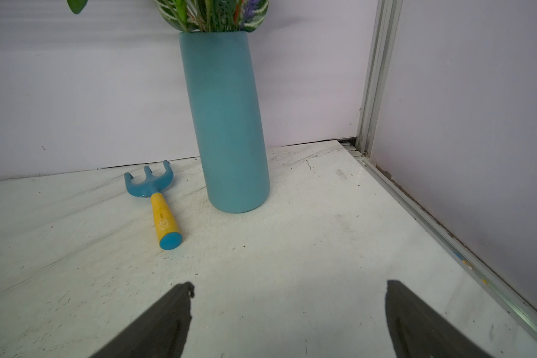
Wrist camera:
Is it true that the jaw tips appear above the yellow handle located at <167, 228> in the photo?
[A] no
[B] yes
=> [A]
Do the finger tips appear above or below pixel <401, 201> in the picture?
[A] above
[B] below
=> [B]
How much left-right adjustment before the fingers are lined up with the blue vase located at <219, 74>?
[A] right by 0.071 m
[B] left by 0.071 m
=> [B]
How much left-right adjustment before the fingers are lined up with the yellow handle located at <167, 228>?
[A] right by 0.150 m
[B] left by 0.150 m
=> [B]
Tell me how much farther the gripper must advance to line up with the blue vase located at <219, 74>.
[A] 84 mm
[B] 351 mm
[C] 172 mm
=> [C]
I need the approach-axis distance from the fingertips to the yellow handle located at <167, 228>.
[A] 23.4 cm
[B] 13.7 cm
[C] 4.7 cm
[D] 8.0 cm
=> [B]
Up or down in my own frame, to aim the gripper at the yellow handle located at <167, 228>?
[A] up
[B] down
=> [B]
